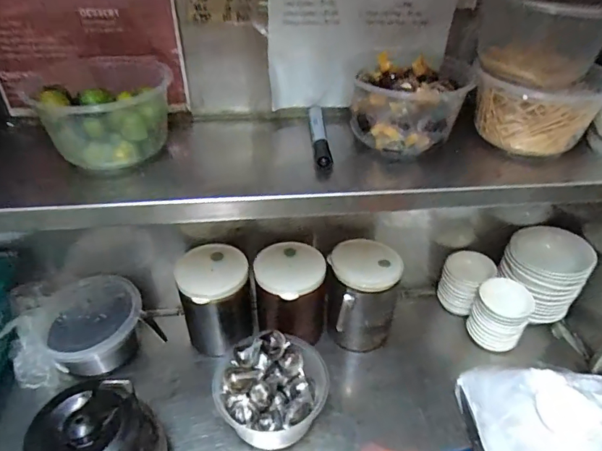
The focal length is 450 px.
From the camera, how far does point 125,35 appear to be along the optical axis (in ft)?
1.613

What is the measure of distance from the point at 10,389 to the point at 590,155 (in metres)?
0.788

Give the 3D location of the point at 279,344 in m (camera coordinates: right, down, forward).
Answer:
(-0.027, 0.153, 0.576)

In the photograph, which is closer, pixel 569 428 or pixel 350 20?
pixel 350 20

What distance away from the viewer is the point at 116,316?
64.3 cm

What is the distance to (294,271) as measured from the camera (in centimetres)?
62.8

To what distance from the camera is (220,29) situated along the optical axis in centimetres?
49.0

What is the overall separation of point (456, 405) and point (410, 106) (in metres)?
0.415

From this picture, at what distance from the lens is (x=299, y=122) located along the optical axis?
1.814ft

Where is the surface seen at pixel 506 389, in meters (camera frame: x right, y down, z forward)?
(0.280, 0.224, 0.611)

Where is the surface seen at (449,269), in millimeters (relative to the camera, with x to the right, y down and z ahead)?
(232, 68, 697)

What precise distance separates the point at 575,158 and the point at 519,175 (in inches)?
2.45

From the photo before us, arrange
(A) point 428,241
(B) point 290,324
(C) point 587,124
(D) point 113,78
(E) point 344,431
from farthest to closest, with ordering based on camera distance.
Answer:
(A) point 428,241
(B) point 290,324
(E) point 344,431
(D) point 113,78
(C) point 587,124

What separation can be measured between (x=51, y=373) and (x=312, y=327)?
0.375 meters

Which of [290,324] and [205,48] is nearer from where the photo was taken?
[205,48]

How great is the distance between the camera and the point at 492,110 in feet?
1.551

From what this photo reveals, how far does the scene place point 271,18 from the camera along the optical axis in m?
0.480

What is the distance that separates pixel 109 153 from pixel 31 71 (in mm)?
164

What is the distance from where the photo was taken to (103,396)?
485 mm

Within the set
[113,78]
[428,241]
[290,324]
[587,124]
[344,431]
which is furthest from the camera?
[428,241]

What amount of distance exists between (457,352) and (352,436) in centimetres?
20.9

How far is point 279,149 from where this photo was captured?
0.566 meters
